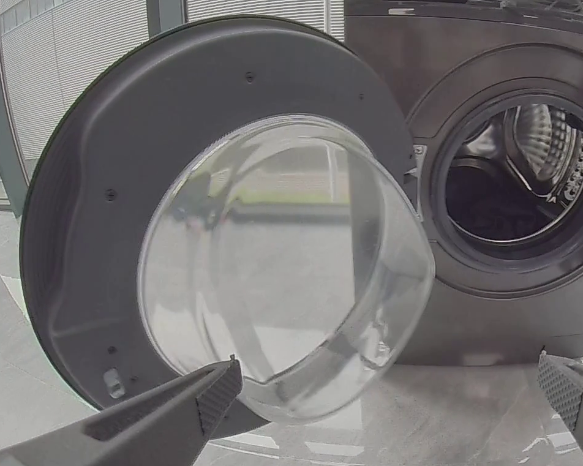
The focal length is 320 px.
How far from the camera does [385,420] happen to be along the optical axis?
597mm

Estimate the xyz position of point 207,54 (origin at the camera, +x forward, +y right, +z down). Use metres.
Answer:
(0.207, -0.064, -0.122)

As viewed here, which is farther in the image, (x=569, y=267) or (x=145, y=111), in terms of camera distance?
(x=569, y=267)

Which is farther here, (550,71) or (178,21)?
(178,21)

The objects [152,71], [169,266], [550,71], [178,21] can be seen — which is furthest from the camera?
[178,21]

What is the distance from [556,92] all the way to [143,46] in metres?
0.49

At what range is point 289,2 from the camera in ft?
3.36

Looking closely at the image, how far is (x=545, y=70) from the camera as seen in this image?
31.3 centimetres

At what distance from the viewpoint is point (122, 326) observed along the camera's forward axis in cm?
24.1

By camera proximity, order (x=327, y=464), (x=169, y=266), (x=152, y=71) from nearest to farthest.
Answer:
(x=152, y=71)
(x=169, y=266)
(x=327, y=464)

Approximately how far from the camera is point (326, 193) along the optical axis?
0.31 metres

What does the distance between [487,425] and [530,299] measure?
0.28 m

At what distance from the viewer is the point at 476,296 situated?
0.53 metres

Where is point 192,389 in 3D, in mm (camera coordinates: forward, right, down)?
(88, -30, 44)

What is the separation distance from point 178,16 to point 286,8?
43.6 cm

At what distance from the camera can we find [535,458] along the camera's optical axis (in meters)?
0.42

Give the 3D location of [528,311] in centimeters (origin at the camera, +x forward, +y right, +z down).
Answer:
(51.6, 46.3, 17.4)

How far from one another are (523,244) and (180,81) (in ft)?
2.03

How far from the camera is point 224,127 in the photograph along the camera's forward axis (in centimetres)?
23.7

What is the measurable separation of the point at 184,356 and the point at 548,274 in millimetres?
599

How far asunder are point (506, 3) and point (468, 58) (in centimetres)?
9.2

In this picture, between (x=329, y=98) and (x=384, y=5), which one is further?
(x=384, y=5)

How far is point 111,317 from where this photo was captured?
23.2 centimetres
